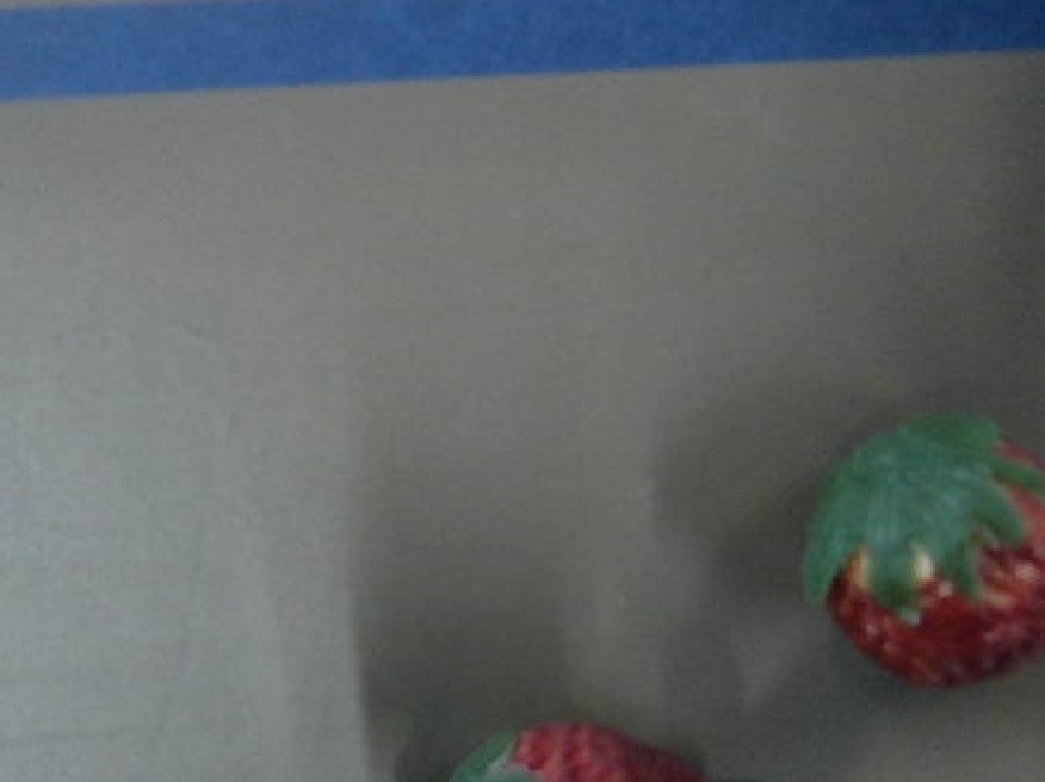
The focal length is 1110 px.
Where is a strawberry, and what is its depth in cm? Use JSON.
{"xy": [950, 556], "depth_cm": 12.1}
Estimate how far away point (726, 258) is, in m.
0.139
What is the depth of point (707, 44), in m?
0.133
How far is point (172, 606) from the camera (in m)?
0.143
